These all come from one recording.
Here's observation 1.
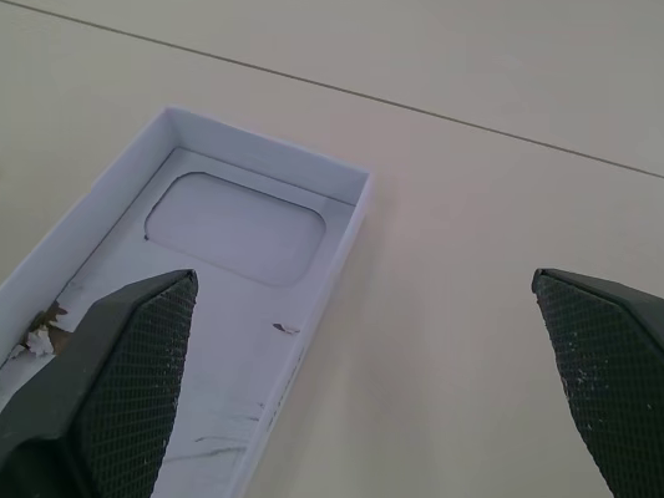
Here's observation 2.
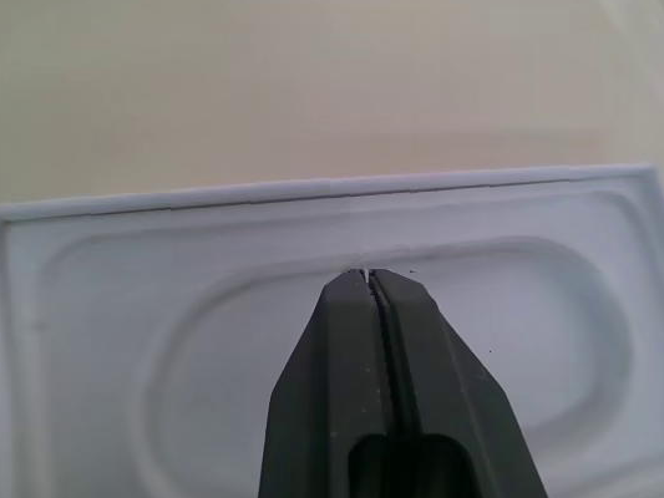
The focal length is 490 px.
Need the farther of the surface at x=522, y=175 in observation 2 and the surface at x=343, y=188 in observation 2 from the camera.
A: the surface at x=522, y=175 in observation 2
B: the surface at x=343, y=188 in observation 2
A
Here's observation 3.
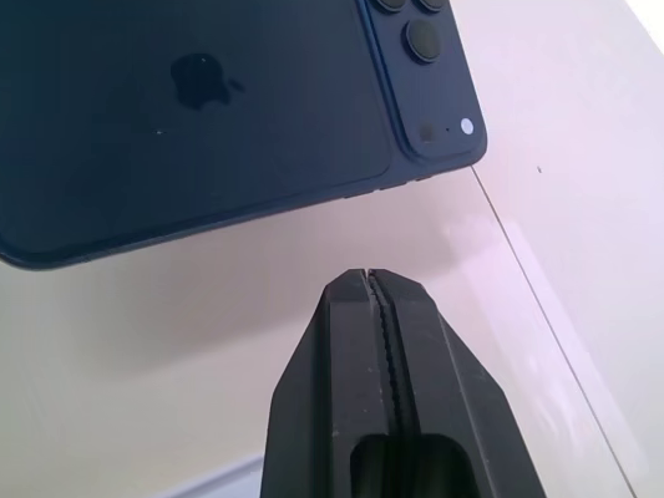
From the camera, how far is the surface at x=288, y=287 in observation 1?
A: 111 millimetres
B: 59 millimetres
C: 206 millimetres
C
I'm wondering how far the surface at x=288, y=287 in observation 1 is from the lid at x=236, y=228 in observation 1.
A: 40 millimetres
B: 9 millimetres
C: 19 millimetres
A
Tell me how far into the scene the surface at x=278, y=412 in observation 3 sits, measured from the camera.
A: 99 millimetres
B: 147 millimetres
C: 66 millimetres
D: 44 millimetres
C
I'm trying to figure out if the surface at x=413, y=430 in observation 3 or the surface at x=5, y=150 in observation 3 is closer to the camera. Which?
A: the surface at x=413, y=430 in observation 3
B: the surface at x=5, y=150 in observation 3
A
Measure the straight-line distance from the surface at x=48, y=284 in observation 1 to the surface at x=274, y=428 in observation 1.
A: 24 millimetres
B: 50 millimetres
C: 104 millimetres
C
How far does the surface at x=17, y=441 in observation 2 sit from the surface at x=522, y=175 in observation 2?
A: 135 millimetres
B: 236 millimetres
A
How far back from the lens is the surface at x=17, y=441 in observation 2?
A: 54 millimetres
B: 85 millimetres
B
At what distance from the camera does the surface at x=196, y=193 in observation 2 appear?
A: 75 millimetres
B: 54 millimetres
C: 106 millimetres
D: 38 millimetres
C
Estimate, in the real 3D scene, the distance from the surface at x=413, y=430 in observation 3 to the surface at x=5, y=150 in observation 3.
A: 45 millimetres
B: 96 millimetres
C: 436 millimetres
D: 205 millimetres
B
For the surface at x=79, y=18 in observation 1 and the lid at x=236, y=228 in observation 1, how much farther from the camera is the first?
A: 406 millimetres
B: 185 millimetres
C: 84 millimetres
C
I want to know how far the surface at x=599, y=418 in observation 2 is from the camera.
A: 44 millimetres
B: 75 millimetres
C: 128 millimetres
C
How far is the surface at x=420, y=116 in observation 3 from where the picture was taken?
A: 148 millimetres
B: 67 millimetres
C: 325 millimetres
A
